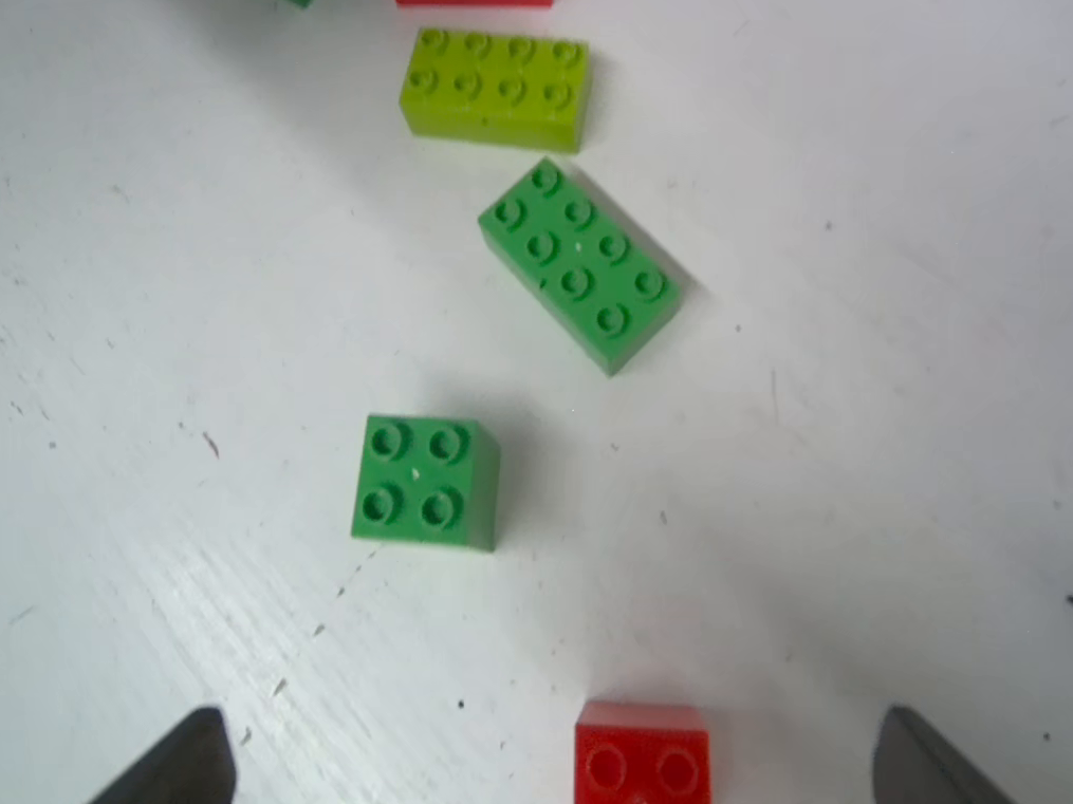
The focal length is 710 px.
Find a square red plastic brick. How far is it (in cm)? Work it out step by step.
Location: (641, 748)
Edge pixels: (575, 799), (710, 799)
Apparent size = 710 - 575 = 135 px
Physical size ~ 3.1 cm
Depth = focal length * physical size / apparent size = 710 * 3.1 / 135 = 16.3 cm
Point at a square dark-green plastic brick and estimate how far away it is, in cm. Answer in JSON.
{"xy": [429, 462], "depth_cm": 19.0}
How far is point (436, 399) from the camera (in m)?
0.24
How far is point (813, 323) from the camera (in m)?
0.23
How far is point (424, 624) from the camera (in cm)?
21.7
